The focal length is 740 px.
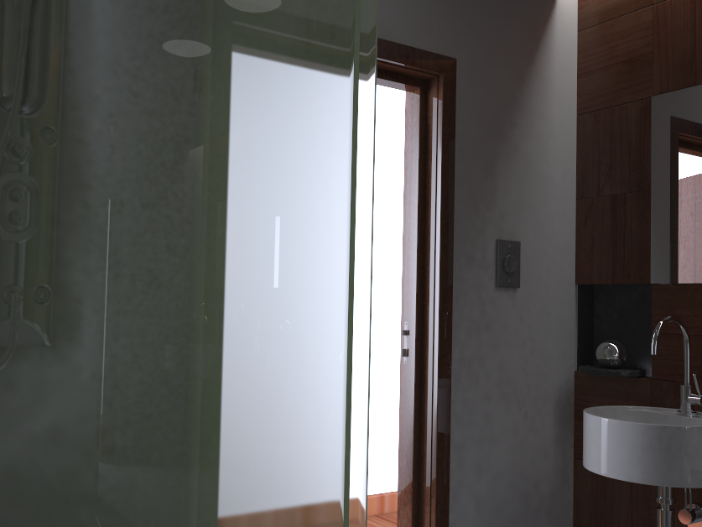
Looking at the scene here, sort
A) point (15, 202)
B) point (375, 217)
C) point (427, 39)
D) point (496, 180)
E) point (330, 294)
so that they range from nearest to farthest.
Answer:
point (15, 202), point (330, 294), point (427, 39), point (496, 180), point (375, 217)

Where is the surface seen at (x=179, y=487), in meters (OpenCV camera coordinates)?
(-0.26, 0.34, 1.12)

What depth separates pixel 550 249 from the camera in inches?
107

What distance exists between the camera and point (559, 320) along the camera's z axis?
2.73 m

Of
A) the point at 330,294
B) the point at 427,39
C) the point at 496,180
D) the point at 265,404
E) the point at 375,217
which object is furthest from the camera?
the point at 375,217

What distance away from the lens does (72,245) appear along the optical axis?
3.40 feet

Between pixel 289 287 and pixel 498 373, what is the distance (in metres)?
1.49

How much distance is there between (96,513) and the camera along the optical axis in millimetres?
1044

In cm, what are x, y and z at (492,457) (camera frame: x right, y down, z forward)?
(48, 66, 252)

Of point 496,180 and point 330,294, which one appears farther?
point 496,180

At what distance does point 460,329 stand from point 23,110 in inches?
67.5

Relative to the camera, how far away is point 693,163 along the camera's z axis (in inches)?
95.6

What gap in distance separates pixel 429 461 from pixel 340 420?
47.5 inches

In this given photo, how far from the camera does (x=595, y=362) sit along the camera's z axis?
2.83 metres

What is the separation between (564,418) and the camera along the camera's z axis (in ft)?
8.97

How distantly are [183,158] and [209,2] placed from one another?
25cm

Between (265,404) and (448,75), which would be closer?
(265,404)

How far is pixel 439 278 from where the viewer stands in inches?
95.0

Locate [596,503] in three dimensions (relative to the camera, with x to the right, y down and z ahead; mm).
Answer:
(872, 853, 2662)

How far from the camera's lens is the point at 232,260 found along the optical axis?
118 centimetres

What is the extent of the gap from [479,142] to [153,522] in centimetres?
180

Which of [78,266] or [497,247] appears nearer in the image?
[78,266]

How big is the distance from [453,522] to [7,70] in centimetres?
196
